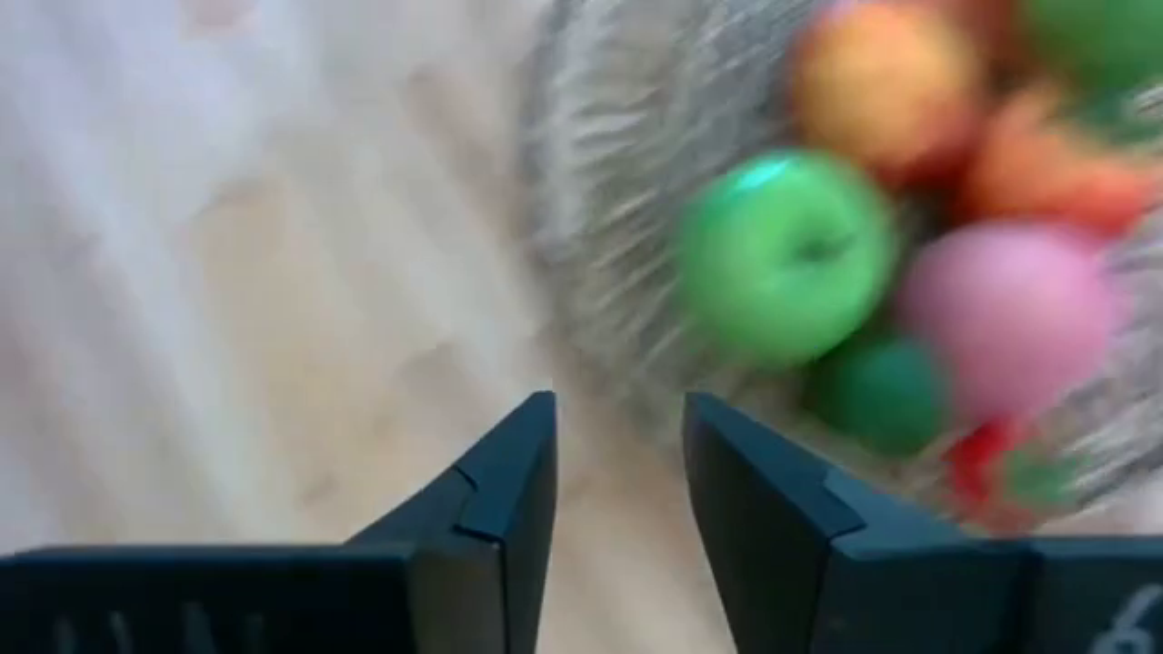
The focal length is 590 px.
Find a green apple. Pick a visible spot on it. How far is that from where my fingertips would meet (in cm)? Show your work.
Where the fingertips would meet: pixel (636, 428), depth ≈ 10.9 cm
Green apple: pixel (785, 238), depth ≈ 20.6 cm
Ahead = object depth − fingertip depth = 20.6 − 10.9 = 9.7 cm
Right of the fingertips ≈ 6.2 cm
Down from the fingertips ≈ -5.0 cm
Straight-line distance = √(ahead² + right² + down²) = √(9.7² + 6.2² + (-5.0)²) = 12.6 cm
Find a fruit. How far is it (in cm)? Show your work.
Position in the image: (885, 66)
Edges: (791, 93), (982, 93)
Size in pixels = 982 − 791 = 191 px
Real size ≈ 7.1 cm
Depth = focal length × real size ÷ size in pixels = 590 × 7.1 ÷ 191 = 21.9 cm
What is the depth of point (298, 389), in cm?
27.9
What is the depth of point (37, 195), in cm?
29.9
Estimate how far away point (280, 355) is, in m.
0.282
